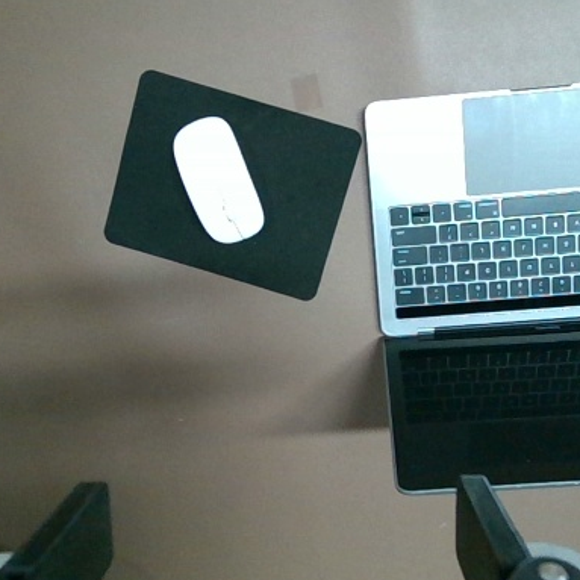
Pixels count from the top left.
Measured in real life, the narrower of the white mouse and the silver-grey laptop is the white mouse.
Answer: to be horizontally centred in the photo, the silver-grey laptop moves left.
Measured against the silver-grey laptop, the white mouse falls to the left in the image.
